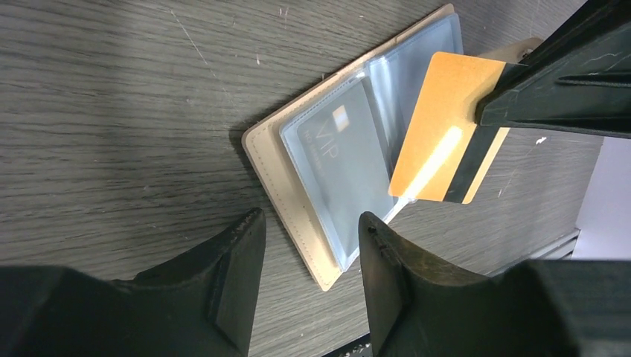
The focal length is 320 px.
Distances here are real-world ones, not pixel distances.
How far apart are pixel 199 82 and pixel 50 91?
4.5 cm

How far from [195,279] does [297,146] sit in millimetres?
85

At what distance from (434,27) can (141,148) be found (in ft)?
0.538

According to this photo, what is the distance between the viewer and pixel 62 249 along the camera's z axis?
0.107 metres

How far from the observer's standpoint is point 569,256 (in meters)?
0.591

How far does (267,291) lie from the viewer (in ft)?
0.544

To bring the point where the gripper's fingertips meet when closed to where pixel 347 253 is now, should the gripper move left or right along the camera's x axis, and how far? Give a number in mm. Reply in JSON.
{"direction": "right", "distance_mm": 21}

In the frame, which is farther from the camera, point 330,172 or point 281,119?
point 330,172

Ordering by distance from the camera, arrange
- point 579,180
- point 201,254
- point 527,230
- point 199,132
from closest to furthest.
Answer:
point 201,254
point 199,132
point 527,230
point 579,180

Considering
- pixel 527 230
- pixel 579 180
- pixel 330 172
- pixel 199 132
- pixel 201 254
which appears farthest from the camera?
pixel 579 180

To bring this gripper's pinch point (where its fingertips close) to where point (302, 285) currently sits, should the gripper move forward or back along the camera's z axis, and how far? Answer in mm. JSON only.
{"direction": "forward", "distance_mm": 31}

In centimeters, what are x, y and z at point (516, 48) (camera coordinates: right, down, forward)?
(13.1, -8.6, 20.7)

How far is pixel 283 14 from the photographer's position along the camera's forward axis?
0.434 ft

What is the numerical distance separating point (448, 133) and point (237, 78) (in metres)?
0.110

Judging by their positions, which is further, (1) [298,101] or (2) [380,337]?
(1) [298,101]

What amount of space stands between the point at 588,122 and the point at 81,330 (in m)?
0.202

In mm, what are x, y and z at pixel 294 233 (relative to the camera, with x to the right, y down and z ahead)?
(-10, 26, 158)

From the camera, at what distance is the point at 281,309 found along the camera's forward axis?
0.176 metres

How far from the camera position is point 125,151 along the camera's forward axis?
0.110m

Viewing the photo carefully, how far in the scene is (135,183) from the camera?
0.377 ft

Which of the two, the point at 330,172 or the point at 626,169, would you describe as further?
the point at 626,169

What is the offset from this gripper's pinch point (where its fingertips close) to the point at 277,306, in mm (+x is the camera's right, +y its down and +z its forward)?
(-18, 50, 24)

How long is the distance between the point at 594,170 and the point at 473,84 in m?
0.547

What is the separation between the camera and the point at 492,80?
15.4cm

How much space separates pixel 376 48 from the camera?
0.166 metres

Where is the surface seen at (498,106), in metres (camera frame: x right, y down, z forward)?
(0.089, -0.036, 0.154)

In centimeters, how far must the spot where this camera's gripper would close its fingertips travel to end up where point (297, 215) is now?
0.9
